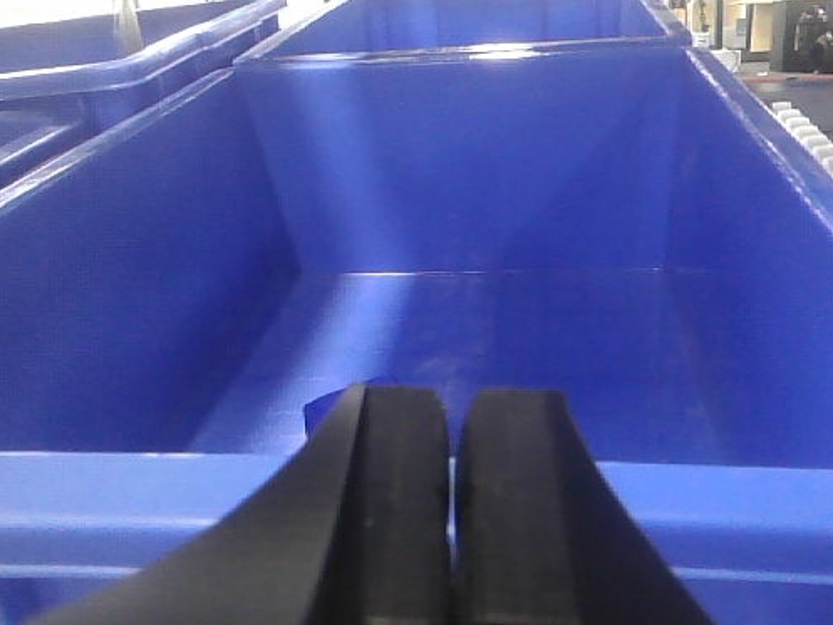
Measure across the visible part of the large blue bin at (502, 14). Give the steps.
Actual span ~ 31.8 cm
Opposite edges: (301, 22), (666, 8)
Span in pixels = sqrt((666 - 301)**2 + (22 - 8)**2) = 365 px
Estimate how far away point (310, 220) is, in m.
0.648
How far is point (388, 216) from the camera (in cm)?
63.5
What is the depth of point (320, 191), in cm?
63.8
